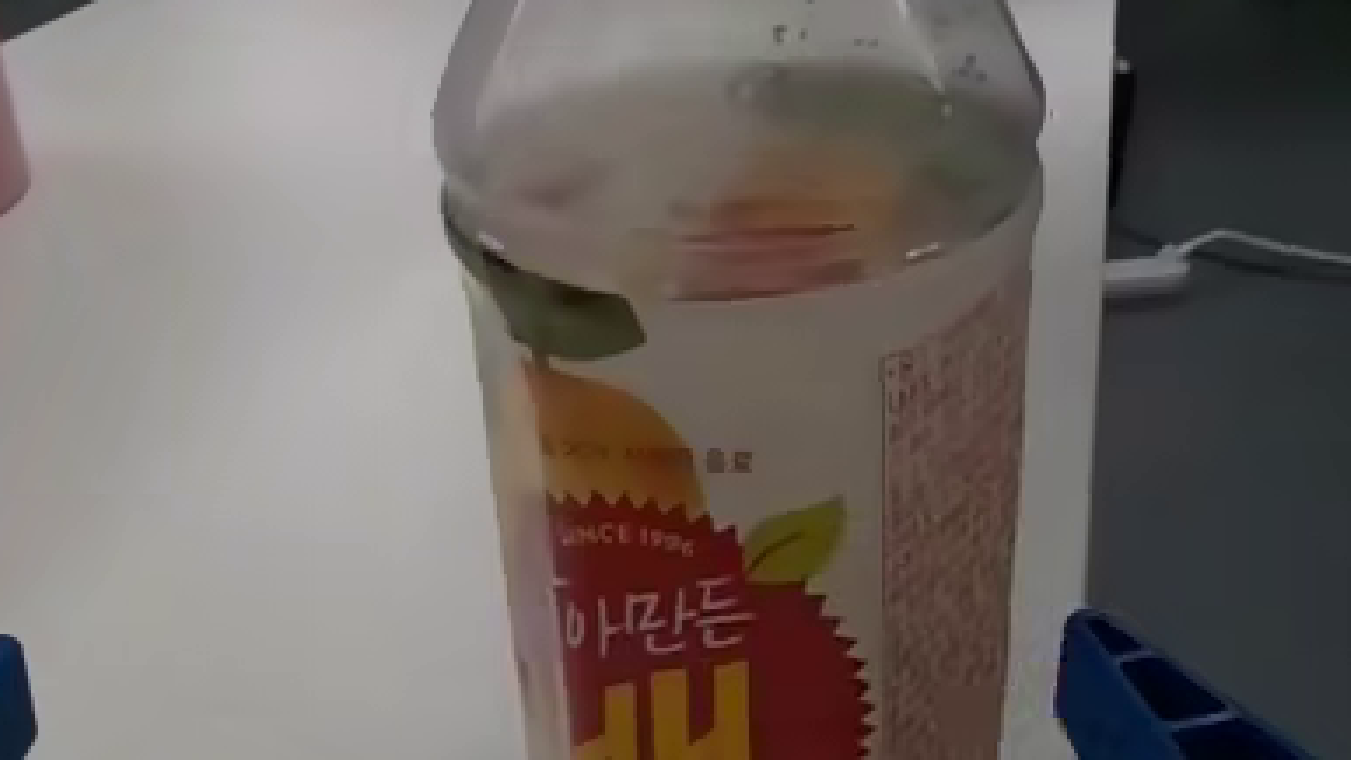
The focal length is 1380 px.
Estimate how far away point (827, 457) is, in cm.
14.2
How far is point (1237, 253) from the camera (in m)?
2.238
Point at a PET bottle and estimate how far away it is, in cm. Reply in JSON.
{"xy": [747, 341], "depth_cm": 13.7}
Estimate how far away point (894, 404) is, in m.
0.141
